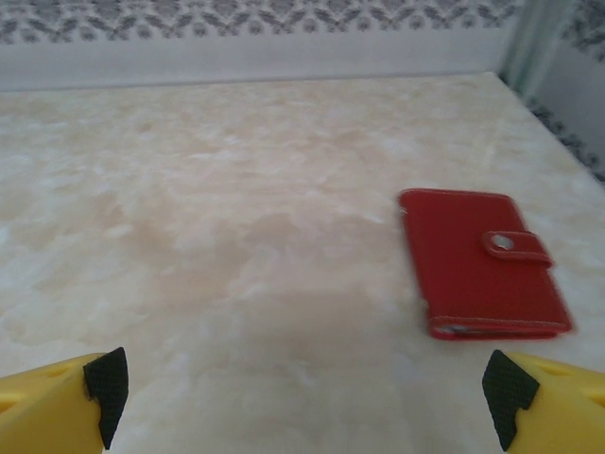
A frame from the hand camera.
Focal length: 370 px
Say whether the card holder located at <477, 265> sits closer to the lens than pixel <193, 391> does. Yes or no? No.
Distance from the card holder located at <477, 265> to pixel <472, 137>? They're about 16.2 centimetres apart.
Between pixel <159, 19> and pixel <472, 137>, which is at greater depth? Pixel <159, 19> is deeper.
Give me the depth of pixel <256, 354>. The camera is 19.4 centimetres from pixel <256, 354>.
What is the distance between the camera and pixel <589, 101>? 36.6 centimetres.
